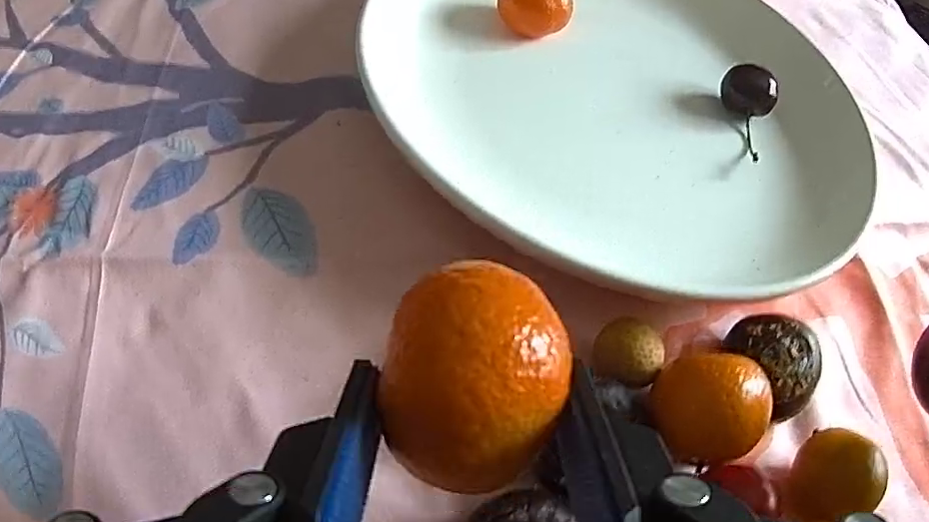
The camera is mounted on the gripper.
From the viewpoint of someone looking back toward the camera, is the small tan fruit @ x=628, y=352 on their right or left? left
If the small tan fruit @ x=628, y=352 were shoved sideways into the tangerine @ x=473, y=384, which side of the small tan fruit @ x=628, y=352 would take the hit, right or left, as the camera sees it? left
